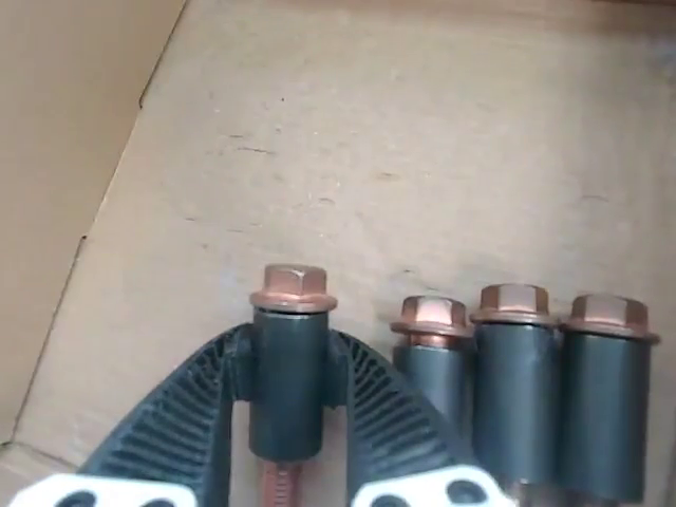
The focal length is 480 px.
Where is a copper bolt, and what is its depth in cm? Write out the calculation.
Pixel: (294, 287)
Edge pixels: (292, 312), (296, 265)
Span in pixels = sqrt((296 - 292)**2 + (312 - 265)**2) = 47 px
Real span ~ 1.2 cm
Distance = focal length * real span / span in pixels = 480 * 1.2 / 47 = 12.3 cm
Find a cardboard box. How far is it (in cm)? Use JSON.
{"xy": [437, 147], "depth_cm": 16.0}
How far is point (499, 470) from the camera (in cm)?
10.9
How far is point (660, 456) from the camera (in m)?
0.12
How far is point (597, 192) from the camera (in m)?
0.14
